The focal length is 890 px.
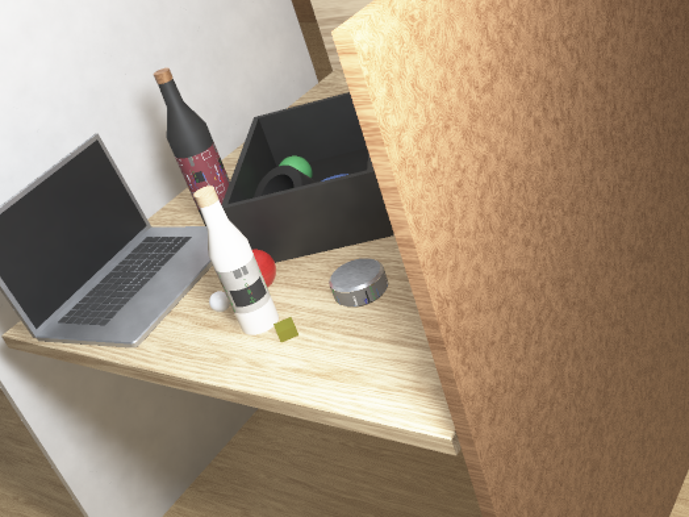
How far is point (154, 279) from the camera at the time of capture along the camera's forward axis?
154.9cm

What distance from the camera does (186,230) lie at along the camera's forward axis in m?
1.679

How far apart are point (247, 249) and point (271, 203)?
0.584 ft

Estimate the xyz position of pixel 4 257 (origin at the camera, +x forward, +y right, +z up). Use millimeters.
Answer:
(1468, -558, 2)

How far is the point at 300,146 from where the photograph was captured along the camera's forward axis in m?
1.785

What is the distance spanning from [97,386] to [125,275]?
0.369 m

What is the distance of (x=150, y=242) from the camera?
1679 millimetres

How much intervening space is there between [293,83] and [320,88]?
12.6cm

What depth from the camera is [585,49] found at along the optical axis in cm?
113.6

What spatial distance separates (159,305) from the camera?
1464 mm

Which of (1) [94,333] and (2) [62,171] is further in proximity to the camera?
(2) [62,171]

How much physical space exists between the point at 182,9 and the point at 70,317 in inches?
30.80

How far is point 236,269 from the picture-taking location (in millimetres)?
1270

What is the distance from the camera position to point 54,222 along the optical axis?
1.555 m

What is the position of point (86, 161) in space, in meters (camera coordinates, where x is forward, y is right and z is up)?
(1.624, -0.468, 0.176)

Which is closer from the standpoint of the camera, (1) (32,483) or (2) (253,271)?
(2) (253,271)

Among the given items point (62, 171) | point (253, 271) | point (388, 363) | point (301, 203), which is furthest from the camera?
point (62, 171)

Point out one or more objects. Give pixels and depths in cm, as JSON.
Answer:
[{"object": "bottle", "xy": [236, 267], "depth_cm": 126.9}, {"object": "laptop", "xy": [87, 254], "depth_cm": 160.8}, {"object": "can", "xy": [358, 282], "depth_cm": 129.8}]
